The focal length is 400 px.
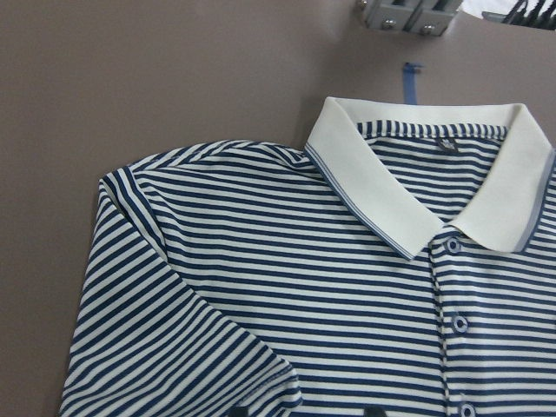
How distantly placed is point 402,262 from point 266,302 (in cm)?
9.2

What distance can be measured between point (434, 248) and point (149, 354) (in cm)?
18.2

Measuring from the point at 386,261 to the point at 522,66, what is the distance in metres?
0.22

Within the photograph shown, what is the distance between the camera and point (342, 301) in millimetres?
241

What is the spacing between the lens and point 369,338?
236 mm

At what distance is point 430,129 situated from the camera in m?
0.29

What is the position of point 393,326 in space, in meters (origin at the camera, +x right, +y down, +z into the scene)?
(0.068, 0.069, 0.241)

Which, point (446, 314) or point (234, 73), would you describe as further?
point (234, 73)

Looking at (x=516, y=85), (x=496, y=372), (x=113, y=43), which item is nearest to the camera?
(x=496, y=372)

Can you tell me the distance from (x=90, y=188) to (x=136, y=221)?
0.04 metres

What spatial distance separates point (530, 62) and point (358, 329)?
10.91 inches

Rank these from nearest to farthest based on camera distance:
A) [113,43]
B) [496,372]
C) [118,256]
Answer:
[118,256] < [496,372] < [113,43]

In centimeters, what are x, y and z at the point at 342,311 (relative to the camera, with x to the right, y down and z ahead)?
(3.8, 5.9, 23.9)

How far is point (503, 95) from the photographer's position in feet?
1.06

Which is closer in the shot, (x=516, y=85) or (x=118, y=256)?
(x=118, y=256)

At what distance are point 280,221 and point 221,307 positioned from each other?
0.207 feet

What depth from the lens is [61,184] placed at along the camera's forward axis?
235 mm

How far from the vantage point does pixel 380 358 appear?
233mm

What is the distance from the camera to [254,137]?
0.27 metres

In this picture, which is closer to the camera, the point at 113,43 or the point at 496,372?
the point at 496,372

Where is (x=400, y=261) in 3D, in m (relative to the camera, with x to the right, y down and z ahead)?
(0.078, 0.032, 0.256)

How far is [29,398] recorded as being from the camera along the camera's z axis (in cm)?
19.8

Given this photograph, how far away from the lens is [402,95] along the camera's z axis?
304 millimetres
